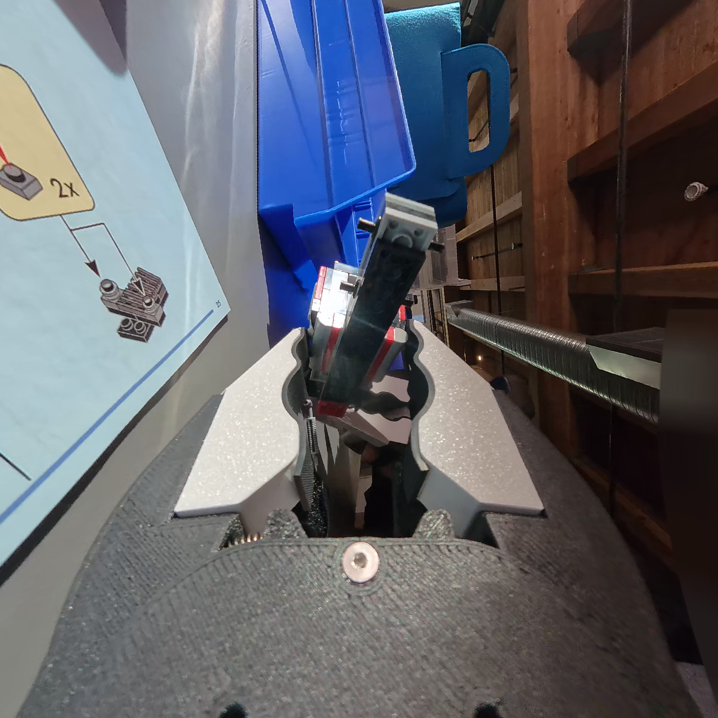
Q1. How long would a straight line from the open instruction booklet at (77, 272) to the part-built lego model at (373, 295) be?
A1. Approximately 0.079 meters.

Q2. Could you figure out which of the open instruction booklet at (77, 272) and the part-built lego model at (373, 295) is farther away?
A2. The part-built lego model, by depth.

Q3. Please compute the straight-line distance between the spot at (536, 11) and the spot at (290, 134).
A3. Looks like 4.710 meters.

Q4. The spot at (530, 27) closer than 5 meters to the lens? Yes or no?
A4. yes

